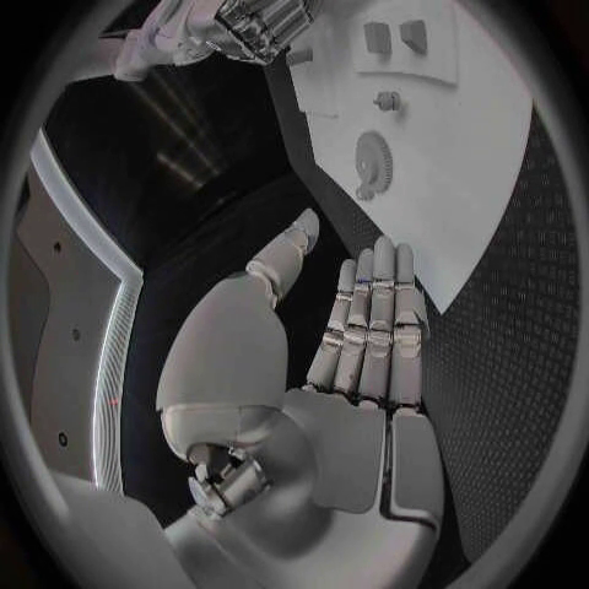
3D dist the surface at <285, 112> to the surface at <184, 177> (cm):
98.4
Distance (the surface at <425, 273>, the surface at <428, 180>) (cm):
8.5
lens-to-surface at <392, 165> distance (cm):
14.1
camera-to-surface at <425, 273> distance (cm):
15.6
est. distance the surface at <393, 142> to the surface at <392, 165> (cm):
2.0
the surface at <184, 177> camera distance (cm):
97.0
